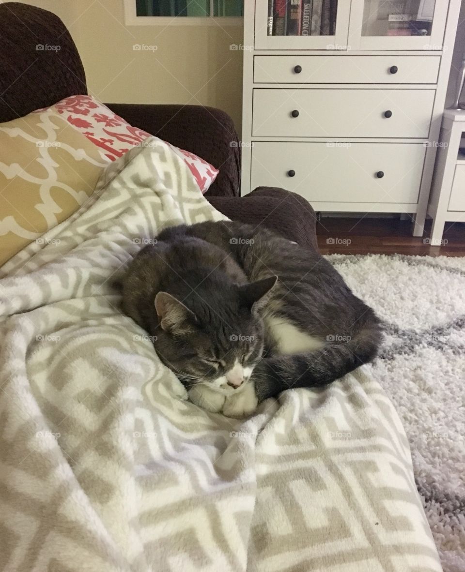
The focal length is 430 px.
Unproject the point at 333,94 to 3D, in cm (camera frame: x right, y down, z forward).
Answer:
(56, -107, 239)

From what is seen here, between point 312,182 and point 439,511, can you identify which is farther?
point 312,182

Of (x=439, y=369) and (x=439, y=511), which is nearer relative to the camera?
(x=439, y=511)

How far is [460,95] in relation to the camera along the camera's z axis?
252cm

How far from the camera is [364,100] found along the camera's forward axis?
7.85ft

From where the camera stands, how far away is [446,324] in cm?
165

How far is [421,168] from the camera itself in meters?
2.51

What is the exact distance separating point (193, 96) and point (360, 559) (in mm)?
2890

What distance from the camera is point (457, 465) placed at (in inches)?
40.6

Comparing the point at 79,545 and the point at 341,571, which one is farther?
the point at 341,571

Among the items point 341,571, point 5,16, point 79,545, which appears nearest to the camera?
point 79,545

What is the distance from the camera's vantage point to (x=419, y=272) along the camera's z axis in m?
2.09

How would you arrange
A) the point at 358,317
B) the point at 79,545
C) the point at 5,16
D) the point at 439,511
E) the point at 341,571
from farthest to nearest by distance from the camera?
the point at 5,16 → the point at 358,317 → the point at 439,511 → the point at 341,571 → the point at 79,545

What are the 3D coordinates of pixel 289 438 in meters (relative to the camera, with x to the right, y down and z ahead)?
(0.10, 0.26, 0.73)

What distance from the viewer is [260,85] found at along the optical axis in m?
2.38

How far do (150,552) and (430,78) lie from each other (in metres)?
2.60

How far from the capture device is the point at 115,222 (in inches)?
40.1

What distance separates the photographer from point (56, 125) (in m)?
1.19

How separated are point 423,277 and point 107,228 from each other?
5.17 feet

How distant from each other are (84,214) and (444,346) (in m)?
1.26

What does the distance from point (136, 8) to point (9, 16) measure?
5.31 ft

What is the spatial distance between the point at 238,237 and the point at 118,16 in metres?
2.32

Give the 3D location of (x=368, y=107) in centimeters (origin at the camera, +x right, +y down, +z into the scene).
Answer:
(76, -100, 241)
